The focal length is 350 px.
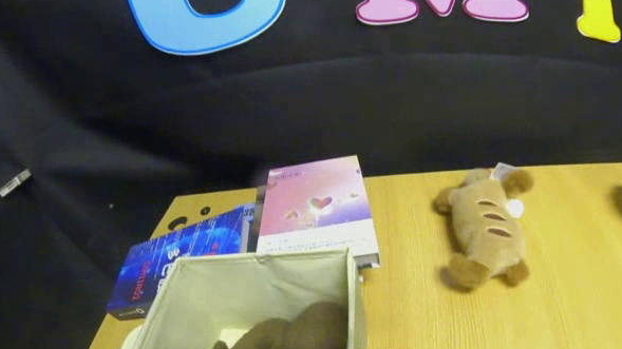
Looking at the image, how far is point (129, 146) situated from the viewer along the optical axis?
79.5 cm

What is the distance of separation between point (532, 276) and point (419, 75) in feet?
1.50

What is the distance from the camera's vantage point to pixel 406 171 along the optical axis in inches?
29.79

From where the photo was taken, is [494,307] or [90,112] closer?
[494,307]

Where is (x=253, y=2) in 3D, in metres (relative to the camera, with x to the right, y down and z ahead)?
(-0.097, -0.366, 0.556)

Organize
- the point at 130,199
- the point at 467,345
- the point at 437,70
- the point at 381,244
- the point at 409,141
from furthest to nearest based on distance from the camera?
the point at 130,199
the point at 409,141
the point at 437,70
the point at 381,244
the point at 467,345

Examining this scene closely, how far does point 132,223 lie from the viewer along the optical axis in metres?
0.92

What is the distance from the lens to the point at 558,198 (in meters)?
0.54

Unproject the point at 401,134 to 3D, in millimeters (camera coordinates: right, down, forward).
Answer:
(189, -100, 707)

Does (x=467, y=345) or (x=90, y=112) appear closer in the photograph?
(x=467, y=345)

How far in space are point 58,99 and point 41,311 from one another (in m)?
0.63

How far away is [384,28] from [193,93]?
0.40 meters

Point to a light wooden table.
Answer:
(595,338)

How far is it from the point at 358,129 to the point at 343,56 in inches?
6.95

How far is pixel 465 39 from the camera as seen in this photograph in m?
0.58

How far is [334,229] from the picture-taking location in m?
0.44

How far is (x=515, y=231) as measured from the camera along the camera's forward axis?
420mm

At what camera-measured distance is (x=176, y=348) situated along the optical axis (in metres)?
0.31
